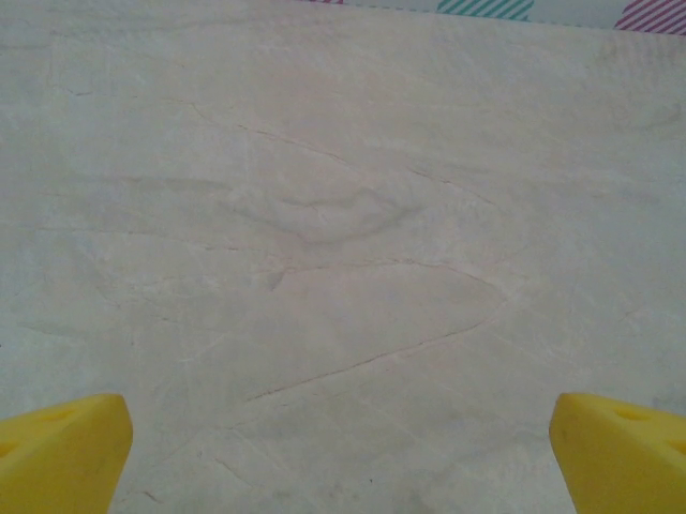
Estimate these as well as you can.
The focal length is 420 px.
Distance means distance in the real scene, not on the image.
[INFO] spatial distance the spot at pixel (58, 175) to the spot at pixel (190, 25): 6.8 in.
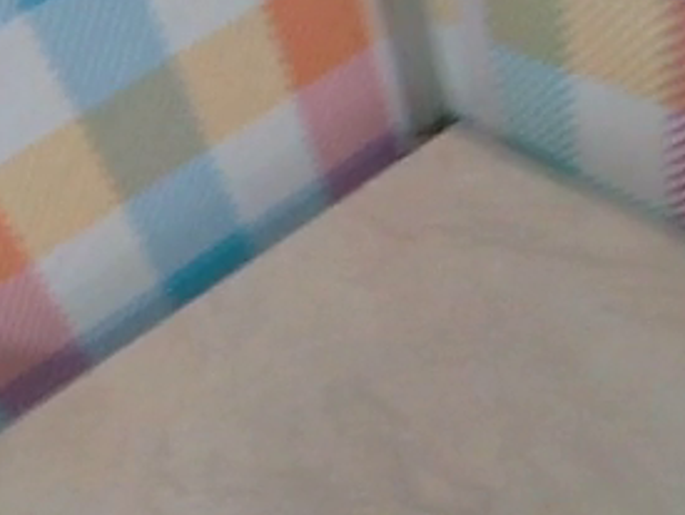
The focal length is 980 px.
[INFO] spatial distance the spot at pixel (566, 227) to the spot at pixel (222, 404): 11.0 in.
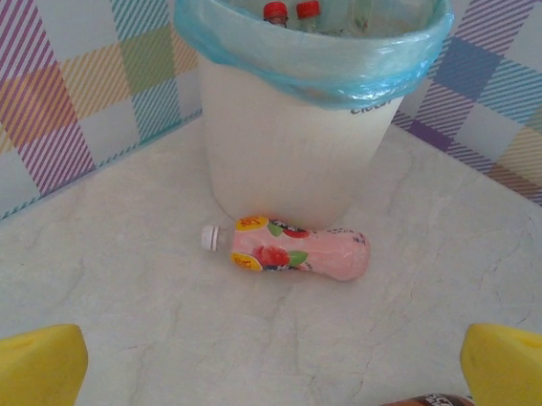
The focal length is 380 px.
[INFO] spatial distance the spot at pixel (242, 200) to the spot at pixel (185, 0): 9.3 in.
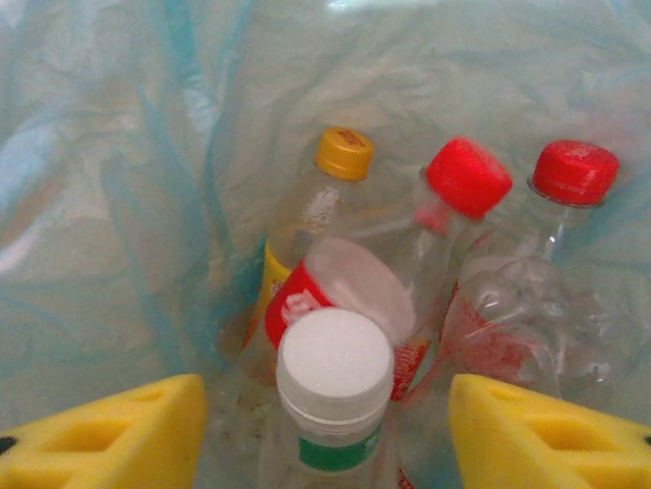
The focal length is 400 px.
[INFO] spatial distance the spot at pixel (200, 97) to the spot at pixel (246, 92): 0.9 in.
